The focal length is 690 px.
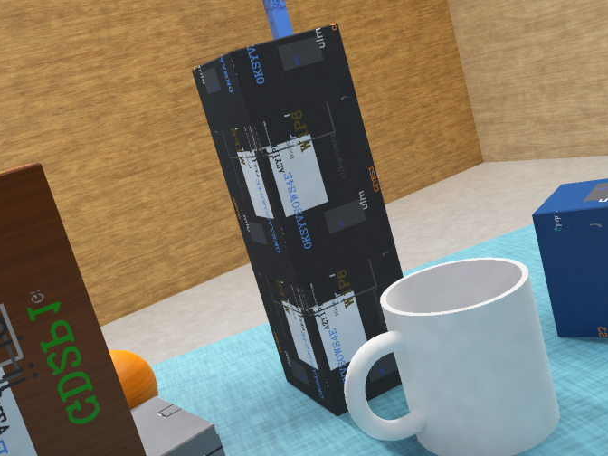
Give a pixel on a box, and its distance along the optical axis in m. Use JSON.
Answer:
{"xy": [306, 204], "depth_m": 0.397}

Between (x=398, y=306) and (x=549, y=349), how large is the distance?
0.375 ft

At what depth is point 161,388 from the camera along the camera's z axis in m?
0.54

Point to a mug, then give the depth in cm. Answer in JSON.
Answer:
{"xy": [462, 361], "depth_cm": 32.5}

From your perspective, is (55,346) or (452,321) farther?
(452,321)

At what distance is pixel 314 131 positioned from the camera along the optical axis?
395mm

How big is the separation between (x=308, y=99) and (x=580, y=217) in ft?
0.57

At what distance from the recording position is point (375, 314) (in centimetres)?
42.2

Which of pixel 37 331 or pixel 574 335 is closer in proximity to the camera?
pixel 37 331

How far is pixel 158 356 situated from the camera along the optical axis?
271.8 centimetres

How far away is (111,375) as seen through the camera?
27.7 centimetres

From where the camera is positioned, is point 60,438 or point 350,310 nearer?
point 60,438

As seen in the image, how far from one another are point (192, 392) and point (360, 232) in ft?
0.64

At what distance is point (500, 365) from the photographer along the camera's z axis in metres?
0.33

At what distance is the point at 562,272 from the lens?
42.4 cm

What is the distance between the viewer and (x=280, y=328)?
45.7cm

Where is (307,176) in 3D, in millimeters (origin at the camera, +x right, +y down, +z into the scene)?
(2, -29, 395)

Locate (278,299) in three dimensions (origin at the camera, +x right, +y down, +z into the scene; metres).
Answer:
(-0.016, 0.046, 0.440)

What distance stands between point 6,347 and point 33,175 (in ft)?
0.22
